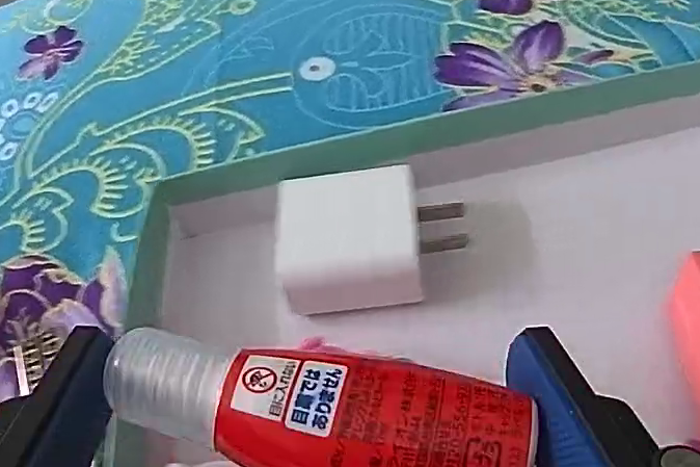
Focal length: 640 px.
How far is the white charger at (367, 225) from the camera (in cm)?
19.8
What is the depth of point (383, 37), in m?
0.277
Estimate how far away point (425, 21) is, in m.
0.279
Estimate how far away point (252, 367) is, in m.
0.102
